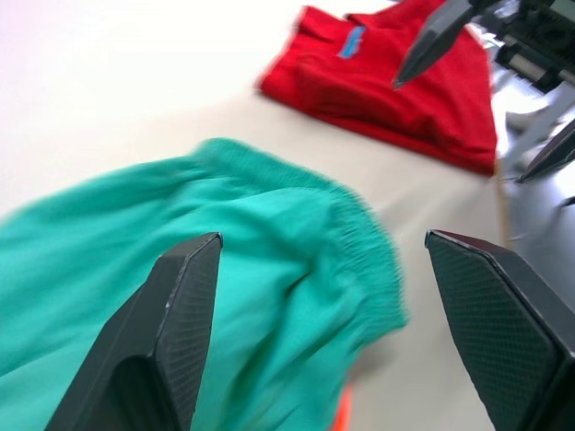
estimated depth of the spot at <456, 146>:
13.0 inches.
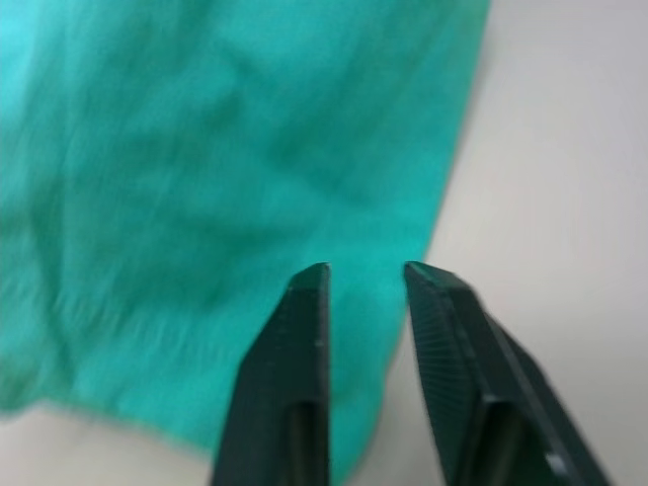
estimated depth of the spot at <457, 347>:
2.6 inches.
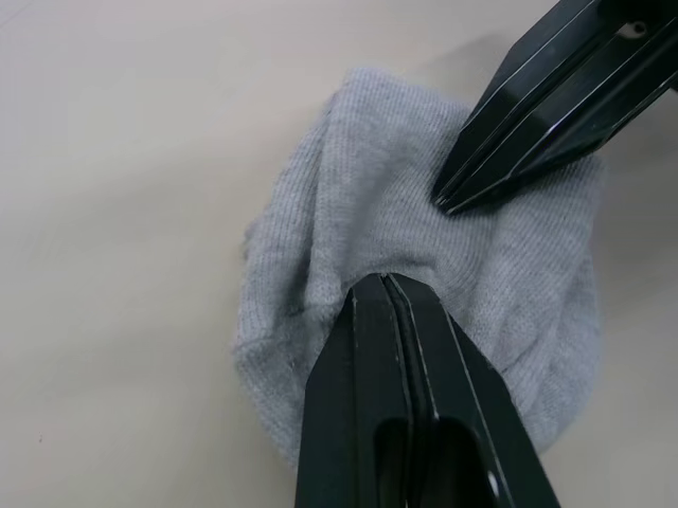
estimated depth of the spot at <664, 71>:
3.7 inches.
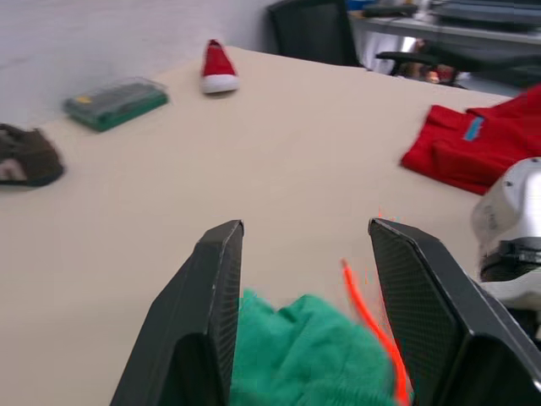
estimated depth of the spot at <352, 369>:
8.3 inches.
